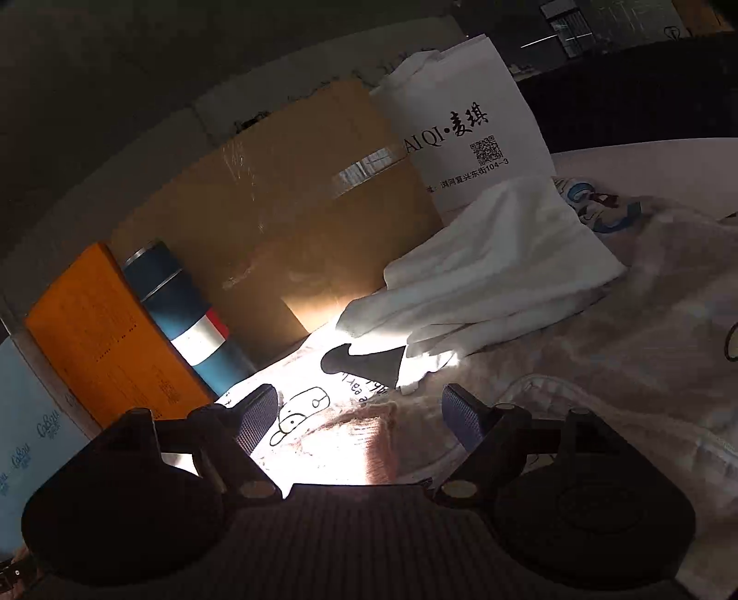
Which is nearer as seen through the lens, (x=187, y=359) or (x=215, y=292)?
(x=187, y=359)

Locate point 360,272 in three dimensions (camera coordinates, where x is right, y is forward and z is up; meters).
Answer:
(0.007, 0.466, 0.048)

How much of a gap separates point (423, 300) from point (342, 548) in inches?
9.49

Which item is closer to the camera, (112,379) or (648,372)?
(648,372)

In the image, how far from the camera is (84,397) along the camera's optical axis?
1.291ft

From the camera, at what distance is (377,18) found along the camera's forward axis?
11.227 feet

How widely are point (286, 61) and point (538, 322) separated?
462.3 centimetres

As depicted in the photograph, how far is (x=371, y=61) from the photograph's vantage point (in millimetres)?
3874

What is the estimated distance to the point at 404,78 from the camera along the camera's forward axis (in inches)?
16.69

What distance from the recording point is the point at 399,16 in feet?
11.74

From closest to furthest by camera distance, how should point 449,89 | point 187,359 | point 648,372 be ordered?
point 648,372 < point 187,359 < point 449,89

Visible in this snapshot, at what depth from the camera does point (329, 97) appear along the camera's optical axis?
390mm

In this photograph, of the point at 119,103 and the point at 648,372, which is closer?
the point at 648,372

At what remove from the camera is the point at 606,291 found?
190 millimetres

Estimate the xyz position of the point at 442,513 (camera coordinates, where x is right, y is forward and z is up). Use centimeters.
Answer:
(1.5, 5.0, -3.5)

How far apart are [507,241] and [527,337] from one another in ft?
0.43

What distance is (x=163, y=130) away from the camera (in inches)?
123.78

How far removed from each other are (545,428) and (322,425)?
7.91 inches

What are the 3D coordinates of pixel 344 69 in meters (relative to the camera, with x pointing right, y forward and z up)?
(-0.155, 3.776, 3.165)

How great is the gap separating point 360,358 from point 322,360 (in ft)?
0.11

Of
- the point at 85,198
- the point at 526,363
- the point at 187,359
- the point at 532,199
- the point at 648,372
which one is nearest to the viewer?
the point at 648,372

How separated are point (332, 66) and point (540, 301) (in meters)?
4.73

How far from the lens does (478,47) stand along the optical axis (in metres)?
0.37
